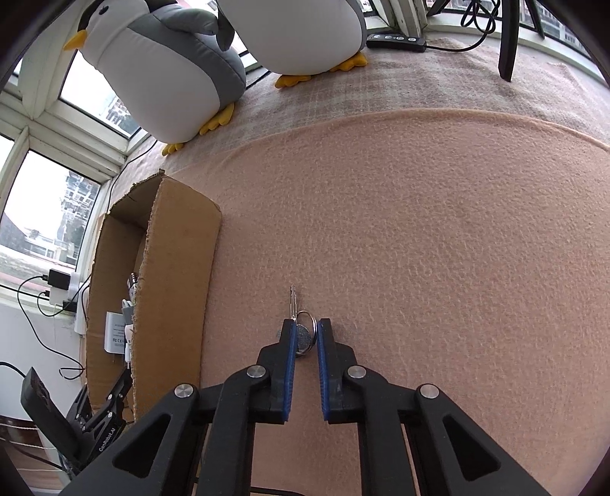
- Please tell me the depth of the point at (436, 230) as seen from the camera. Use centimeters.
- 11.4 cm
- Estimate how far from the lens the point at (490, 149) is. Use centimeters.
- 10.4 cm
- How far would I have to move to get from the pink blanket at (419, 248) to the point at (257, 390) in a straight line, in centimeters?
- 10.3 cm
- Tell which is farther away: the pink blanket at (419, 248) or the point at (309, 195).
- The point at (309, 195)
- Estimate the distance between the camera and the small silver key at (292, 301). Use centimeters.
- 14.0 cm
